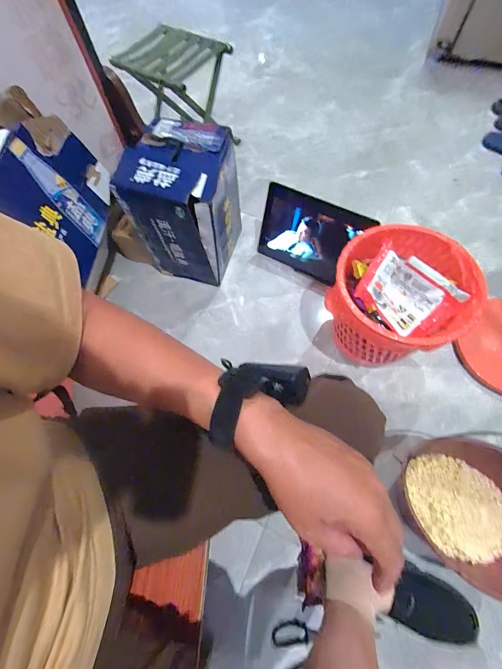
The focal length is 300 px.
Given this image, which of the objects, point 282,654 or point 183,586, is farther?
point 282,654

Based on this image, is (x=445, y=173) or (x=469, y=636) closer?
(x=469, y=636)

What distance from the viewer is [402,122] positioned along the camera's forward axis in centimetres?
120.4

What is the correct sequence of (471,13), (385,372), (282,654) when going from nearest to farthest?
1. (282,654)
2. (385,372)
3. (471,13)

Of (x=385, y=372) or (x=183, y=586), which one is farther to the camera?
(x=385, y=372)

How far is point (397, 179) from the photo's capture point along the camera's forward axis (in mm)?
1094

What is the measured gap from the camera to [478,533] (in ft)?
1.87

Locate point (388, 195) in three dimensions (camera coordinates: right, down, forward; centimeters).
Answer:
(50.8, -51.3, 109.5)

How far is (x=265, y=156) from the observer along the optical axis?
3.972 feet

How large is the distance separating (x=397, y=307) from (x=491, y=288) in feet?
1.73

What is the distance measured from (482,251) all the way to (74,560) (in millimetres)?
1260

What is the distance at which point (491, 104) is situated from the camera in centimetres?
127.1

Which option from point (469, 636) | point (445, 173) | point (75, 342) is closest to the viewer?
point (75, 342)

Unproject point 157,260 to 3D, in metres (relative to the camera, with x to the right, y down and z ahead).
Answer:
(-0.272, -0.217, 0.868)

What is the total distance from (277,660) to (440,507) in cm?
41.8

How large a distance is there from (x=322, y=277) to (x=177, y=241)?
0.42 meters

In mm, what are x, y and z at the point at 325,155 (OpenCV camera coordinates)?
(291, -699, 1162)

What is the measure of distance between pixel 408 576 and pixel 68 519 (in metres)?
0.59

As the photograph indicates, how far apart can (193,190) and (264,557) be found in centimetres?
77.4

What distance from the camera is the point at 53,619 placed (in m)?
0.21

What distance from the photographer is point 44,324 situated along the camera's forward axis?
22.0 centimetres

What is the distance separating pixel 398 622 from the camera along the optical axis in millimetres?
514

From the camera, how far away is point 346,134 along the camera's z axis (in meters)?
1.17
